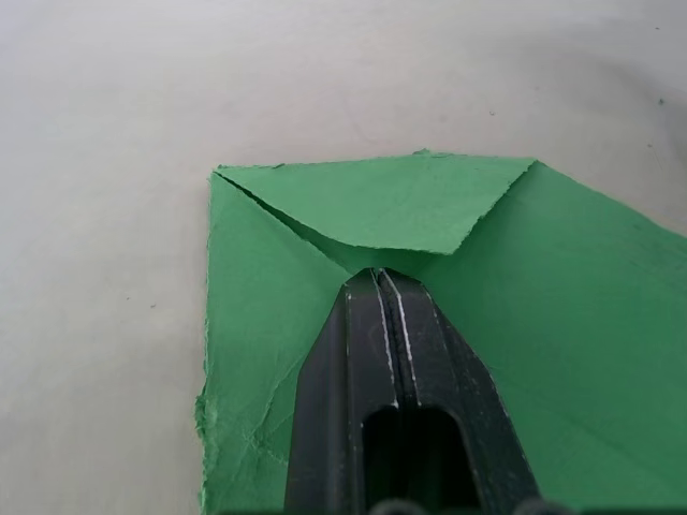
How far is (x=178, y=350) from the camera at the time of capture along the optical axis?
0.09 metres

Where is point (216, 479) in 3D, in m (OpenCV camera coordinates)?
(-0.023, 0.040, 0.075)

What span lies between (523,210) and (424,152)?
0.04m

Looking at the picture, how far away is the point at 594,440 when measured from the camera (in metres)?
0.08

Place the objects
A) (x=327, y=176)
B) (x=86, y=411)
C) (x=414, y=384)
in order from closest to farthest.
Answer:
1. (x=414, y=384)
2. (x=86, y=411)
3. (x=327, y=176)

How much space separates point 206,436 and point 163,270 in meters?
0.04

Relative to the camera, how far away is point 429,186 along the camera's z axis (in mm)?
117

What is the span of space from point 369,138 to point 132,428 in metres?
0.11

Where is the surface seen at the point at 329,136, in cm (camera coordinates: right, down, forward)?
(-0.5, -4.0, 14.0)

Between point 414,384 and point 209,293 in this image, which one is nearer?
point 414,384

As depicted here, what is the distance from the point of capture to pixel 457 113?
0.15m

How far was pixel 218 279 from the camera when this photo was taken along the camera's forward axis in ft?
0.32

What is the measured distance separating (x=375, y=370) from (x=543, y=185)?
0.09 metres

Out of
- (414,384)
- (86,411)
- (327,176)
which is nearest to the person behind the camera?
(414,384)

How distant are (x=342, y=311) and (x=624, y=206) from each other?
101 mm

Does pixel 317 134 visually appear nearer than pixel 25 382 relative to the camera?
No

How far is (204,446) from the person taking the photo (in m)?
0.08

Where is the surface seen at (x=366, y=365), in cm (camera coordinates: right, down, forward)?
(0.3, 1.6, 6.2)

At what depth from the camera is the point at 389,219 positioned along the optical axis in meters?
0.11

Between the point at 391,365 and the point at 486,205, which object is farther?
the point at 486,205

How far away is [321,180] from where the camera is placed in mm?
117

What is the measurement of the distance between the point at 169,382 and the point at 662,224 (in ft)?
0.45

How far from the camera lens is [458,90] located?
0.16 metres
